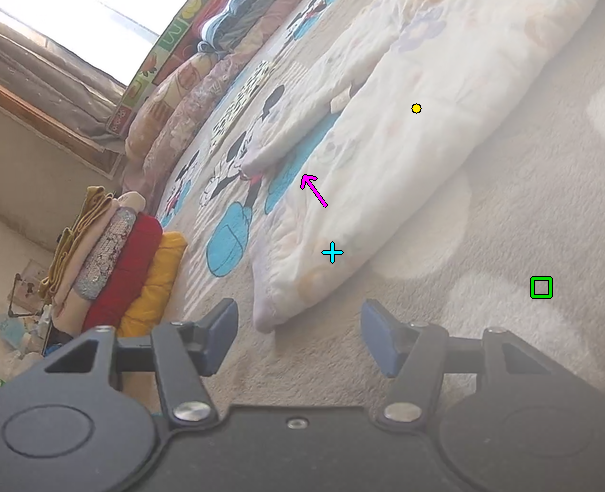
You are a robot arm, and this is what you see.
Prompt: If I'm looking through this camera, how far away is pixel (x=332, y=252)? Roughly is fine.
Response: The depth of pixel (x=332, y=252) is 0.18 metres.

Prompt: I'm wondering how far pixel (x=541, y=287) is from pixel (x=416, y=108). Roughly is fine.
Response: The distance separating pixel (x=416, y=108) and pixel (x=541, y=287) is roughly 0.12 metres.

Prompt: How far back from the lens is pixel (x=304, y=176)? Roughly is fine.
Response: Measured from the camera, pixel (x=304, y=176) is 0.24 metres away.

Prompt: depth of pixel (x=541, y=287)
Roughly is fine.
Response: Judging by eye, pixel (x=541, y=287) is 0.10 metres from the camera.

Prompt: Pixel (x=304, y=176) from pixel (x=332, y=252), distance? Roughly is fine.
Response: The distance separating pixel (x=304, y=176) and pixel (x=332, y=252) is roughly 0.08 metres.

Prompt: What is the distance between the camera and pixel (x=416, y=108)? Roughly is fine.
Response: The range from the camera to pixel (x=416, y=108) is 0.17 metres.

